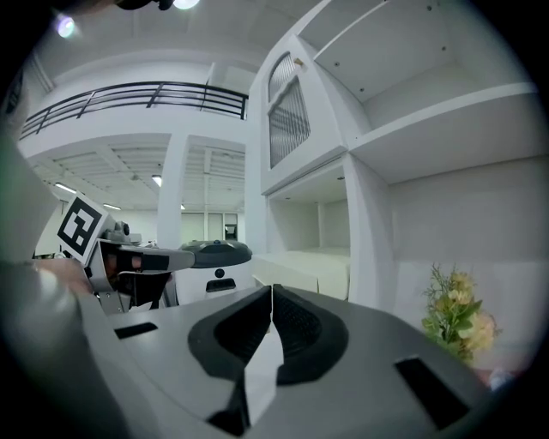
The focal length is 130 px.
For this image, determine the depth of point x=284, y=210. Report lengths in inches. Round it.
16 in

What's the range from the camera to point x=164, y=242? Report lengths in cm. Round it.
109 cm

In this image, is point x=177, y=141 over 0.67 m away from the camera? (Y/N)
Y

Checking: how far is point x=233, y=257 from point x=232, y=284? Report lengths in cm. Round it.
15 cm

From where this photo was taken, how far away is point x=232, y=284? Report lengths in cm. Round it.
67 cm

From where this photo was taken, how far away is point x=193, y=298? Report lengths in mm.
580 mm

